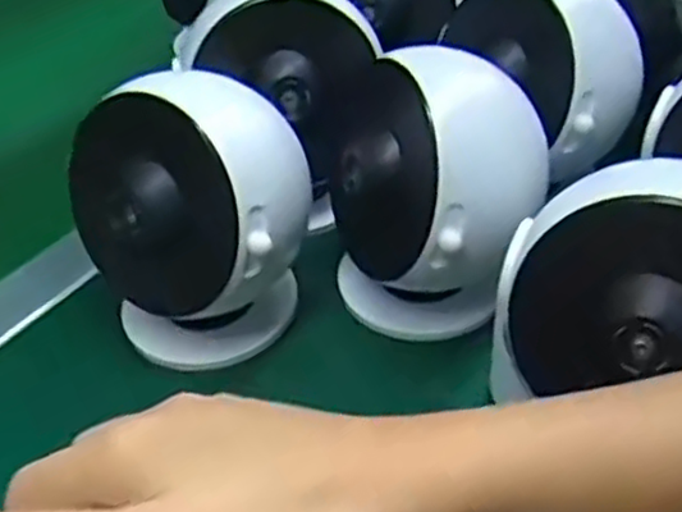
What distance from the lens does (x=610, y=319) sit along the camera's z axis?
0.288m

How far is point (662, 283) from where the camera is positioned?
28.2 centimetres

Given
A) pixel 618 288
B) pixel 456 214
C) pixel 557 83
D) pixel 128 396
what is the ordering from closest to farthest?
pixel 618 288 < pixel 456 214 < pixel 557 83 < pixel 128 396

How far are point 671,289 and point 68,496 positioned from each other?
7.71 inches

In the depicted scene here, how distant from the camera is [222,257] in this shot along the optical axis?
1.154 ft

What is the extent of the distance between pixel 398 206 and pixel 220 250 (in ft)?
0.250

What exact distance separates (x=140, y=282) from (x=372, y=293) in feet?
0.370

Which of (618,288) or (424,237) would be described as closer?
(618,288)

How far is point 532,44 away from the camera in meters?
0.412

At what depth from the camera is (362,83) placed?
441 mm

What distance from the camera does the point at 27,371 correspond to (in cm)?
42.5

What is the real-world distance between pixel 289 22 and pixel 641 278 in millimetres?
236

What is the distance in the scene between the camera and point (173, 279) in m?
0.366

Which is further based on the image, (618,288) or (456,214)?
(456,214)

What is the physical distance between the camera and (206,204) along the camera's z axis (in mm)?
347

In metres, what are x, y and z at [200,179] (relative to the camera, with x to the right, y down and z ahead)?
(-0.057, -0.031, 0.347)

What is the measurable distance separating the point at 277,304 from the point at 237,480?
0.217 meters

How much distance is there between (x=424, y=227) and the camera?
1.149 feet

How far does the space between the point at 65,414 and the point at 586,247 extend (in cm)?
27.3

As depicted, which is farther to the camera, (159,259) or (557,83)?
(557,83)

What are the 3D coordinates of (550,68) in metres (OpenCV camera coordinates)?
(0.100, -0.089, 0.405)

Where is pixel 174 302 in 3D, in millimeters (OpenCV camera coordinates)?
(-72, 20, 374)

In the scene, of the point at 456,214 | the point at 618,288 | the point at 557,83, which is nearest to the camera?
the point at 618,288
